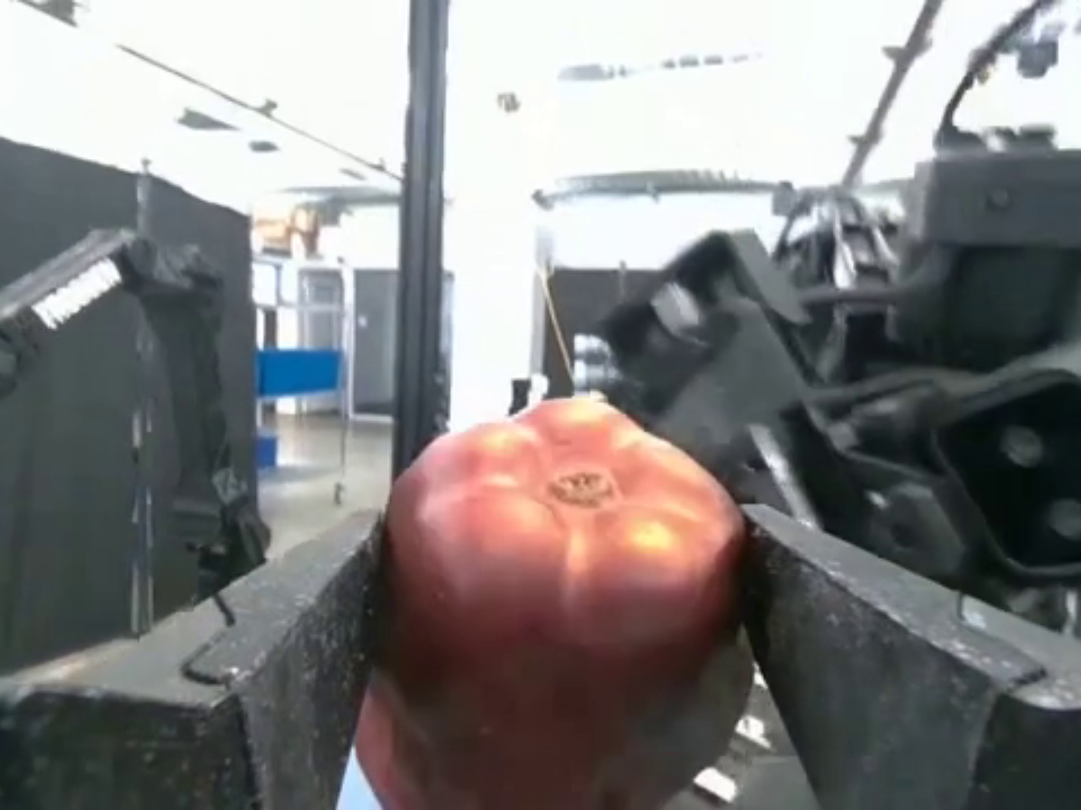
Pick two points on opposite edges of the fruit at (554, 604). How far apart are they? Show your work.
True span ≈ 4.5 cm
Edge pixels: (390, 604), (735, 604)
Span in the image = 735 - 390 = 345 px
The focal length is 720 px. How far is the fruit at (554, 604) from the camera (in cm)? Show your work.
Depth = focal length * true span / span in the image = 720 * 4.5 / 345 = 9.4 cm
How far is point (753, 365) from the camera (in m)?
0.188
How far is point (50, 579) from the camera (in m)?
2.445
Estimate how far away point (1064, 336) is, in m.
0.190
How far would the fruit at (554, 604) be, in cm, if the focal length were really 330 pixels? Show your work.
Depth = focal length * true span / span in the image = 330 * 4.5 / 345 = 4.3 cm
